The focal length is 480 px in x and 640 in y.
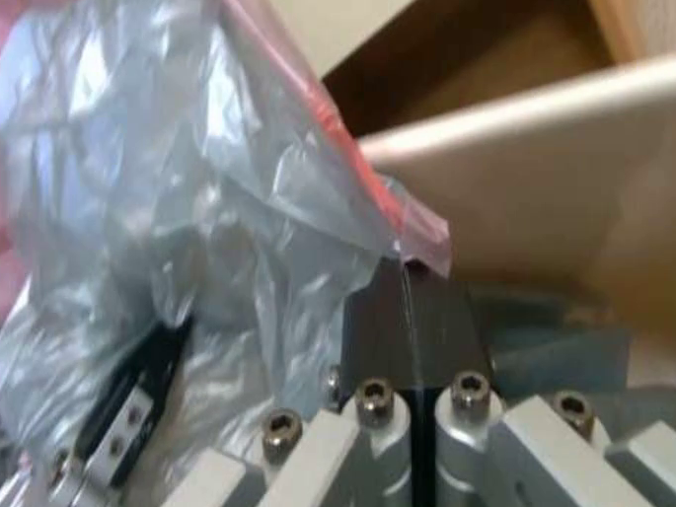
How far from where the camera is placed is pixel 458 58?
67.2cm

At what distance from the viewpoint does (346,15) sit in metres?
0.402

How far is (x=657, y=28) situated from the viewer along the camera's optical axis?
1.798 feet

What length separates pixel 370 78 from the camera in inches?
32.00

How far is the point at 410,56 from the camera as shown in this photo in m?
0.756

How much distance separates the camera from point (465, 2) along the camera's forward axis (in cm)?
70.4

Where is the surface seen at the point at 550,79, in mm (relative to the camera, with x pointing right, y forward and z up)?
(247, 539, 152)

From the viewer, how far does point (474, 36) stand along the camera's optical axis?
665 mm

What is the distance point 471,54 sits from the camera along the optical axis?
0.653 meters

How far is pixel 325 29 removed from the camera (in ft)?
1.355
